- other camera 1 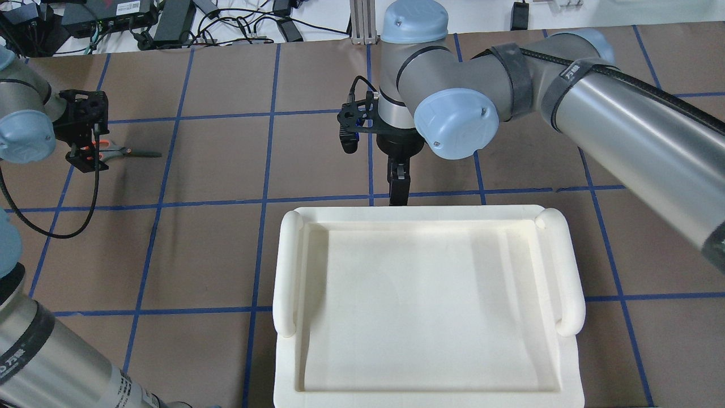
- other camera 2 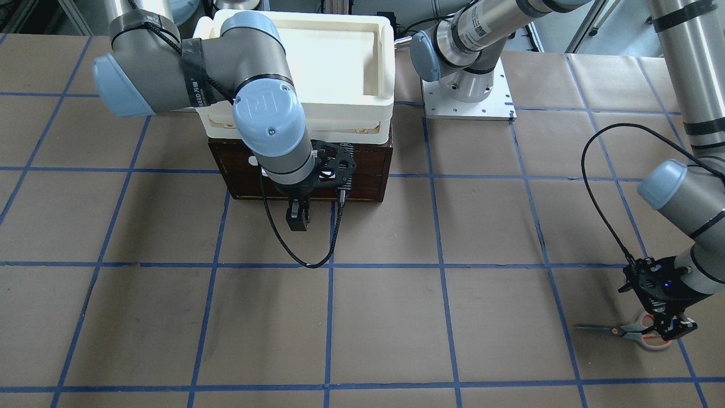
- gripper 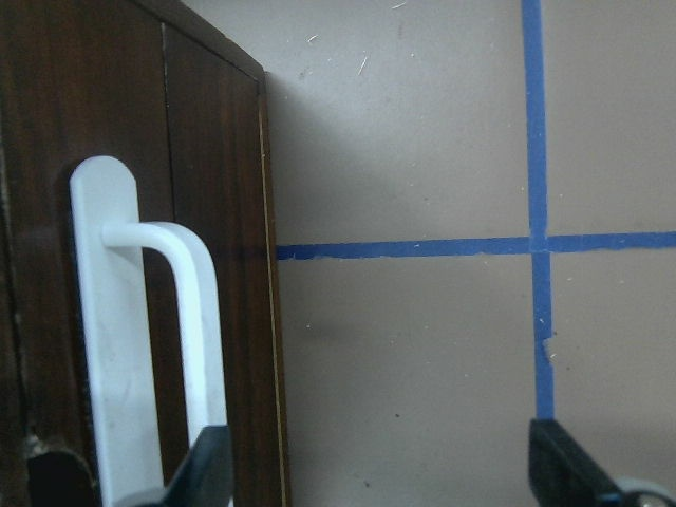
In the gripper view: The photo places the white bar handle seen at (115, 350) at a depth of 154 mm.
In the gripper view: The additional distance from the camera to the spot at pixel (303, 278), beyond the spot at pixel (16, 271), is 186 mm.
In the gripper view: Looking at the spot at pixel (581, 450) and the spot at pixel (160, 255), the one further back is the spot at pixel (160, 255).
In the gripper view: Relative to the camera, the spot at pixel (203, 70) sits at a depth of 228 mm.
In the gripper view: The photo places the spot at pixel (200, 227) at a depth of 221 mm.
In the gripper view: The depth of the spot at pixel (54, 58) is 141 mm.
